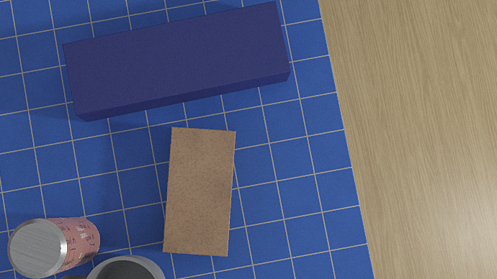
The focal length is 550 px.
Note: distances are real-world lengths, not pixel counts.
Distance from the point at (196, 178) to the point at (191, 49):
14 cm
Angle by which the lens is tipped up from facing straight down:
8 deg
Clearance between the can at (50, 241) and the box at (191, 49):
11 cm
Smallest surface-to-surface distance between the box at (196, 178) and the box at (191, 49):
3 cm
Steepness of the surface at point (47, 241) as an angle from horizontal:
0 deg
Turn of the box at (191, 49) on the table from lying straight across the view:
12 deg
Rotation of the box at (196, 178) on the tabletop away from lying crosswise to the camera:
86 deg
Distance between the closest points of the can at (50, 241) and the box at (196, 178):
7 cm
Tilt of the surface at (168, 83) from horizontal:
0 deg
